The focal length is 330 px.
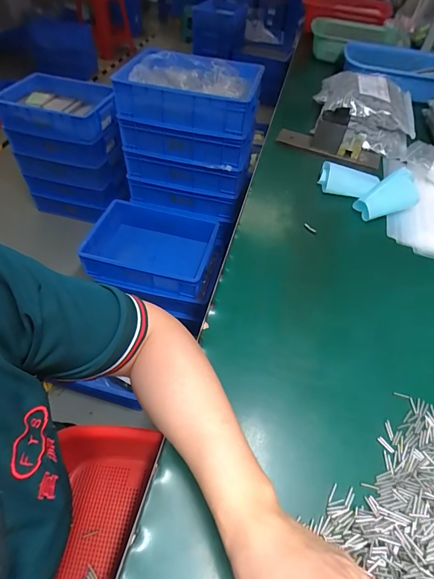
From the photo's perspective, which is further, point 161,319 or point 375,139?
point 375,139

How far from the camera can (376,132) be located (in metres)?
0.69

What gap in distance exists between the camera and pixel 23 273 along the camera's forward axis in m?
0.24

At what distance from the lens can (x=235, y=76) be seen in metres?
1.06

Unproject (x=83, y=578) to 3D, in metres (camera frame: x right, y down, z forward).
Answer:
(-0.141, 0.305, 0.353)

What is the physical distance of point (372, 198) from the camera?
0.56 m

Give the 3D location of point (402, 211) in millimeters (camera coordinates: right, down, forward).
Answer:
(320, -135, 579)

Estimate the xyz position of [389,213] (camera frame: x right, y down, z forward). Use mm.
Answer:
(300, -133, 582)

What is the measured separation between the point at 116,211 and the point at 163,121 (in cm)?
40.6

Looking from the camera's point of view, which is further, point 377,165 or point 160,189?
point 160,189

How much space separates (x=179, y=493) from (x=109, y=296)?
0.19 meters

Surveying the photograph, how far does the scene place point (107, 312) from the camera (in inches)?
12.20

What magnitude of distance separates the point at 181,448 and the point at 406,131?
734mm

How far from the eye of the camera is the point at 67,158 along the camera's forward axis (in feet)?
4.46

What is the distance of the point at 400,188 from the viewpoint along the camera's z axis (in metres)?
0.57

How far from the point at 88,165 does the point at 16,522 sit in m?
1.42

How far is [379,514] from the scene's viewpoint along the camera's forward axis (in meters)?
0.29

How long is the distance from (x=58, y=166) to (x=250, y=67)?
86.0 centimetres

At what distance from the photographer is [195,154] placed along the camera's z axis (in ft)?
3.44

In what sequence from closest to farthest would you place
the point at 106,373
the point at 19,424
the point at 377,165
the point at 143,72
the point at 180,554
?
the point at 19,424, the point at 180,554, the point at 106,373, the point at 377,165, the point at 143,72

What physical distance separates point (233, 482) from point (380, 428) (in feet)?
0.60

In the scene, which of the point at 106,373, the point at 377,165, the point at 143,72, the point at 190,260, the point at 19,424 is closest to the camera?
the point at 19,424

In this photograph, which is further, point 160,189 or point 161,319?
point 160,189
